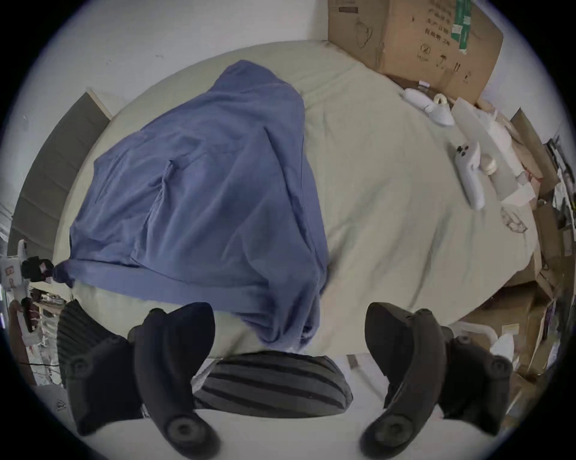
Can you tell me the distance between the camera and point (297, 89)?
10.36 inches

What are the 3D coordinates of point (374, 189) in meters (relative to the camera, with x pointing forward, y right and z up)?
(0.183, 0.103, 0.049)

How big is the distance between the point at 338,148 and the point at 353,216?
99 mm

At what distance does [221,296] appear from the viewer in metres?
0.155

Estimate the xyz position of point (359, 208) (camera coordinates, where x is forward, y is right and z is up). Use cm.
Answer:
(17.7, 7.9, 2.4)

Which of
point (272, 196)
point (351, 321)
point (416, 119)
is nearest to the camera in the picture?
point (351, 321)

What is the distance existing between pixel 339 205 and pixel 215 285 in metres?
0.158

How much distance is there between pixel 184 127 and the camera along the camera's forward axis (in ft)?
0.767

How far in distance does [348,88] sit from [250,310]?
423 mm

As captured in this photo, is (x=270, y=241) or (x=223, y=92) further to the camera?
(x=223, y=92)

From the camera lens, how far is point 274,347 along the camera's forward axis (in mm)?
137

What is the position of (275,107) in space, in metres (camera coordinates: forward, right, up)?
(0.229, -0.020, 0.198)

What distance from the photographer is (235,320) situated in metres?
0.153

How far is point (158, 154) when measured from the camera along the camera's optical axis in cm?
21.6

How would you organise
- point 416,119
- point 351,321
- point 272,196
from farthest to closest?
point 416,119 > point 272,196 > point 351,321

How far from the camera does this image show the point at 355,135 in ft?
0.698

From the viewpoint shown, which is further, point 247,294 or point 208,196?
point 208,196

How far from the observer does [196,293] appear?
157mm

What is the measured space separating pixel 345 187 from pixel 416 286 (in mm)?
138

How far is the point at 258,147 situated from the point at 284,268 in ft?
0.508

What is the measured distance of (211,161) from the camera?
0.203m

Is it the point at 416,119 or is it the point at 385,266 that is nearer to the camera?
the point at 385,266

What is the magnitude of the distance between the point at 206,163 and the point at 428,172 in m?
0.321
